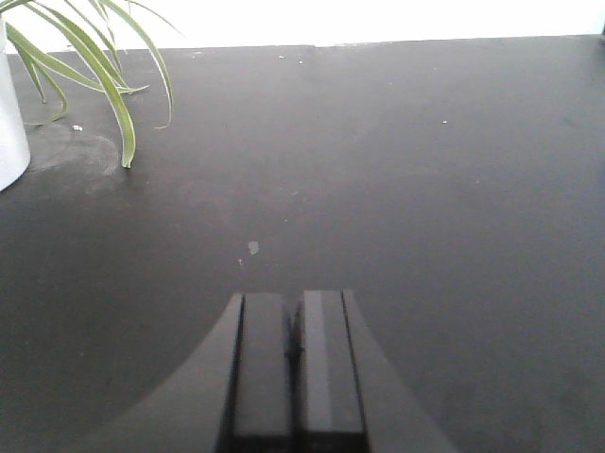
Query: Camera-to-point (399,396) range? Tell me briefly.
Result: About 79 mm.
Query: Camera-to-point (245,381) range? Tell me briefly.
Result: About 88 mm.
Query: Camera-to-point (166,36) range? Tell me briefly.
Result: About 743 mm.
